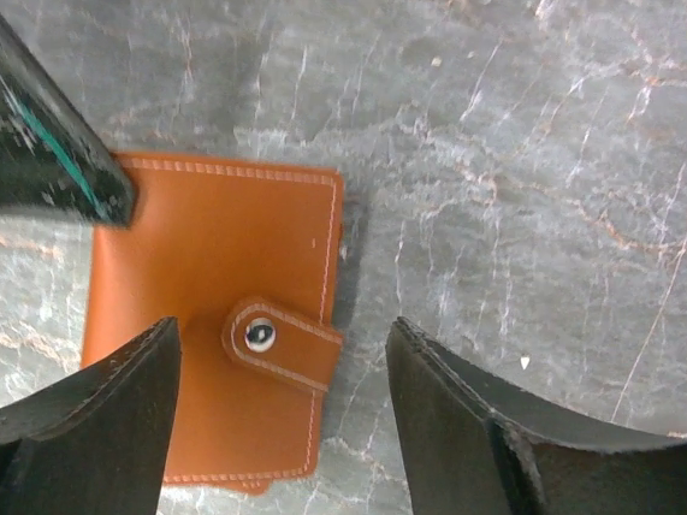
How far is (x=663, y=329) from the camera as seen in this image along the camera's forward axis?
18.2 centimetres

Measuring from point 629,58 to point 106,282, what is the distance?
18.7 centimetres

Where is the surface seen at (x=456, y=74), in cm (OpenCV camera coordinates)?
(3.9, -6.5, 19.0)

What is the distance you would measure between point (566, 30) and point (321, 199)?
10.6 centimetres

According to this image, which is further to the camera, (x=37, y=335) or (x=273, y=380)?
(x=37, y=335)

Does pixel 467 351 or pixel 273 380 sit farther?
pixel 467 351

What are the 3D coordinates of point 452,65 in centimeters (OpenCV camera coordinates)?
(3.8, -6.8, 19.0)

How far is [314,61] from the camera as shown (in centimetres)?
19.3

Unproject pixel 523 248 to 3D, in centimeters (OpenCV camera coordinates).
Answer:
(6.1, -0.3, 18.5)

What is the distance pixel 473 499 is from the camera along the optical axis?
0.263ft

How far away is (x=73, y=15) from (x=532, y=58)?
0.577 ft

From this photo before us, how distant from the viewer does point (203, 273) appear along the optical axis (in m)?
0.154

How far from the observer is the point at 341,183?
0.550ft

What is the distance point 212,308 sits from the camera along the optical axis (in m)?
0.156

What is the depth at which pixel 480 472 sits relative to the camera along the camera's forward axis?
0.077 meters

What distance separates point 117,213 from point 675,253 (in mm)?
178

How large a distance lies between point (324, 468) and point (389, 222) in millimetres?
91

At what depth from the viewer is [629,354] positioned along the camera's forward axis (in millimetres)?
182

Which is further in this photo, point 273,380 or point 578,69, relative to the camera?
point 578,69

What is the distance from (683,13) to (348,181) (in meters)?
0.124

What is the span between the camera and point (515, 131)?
0.188 meters
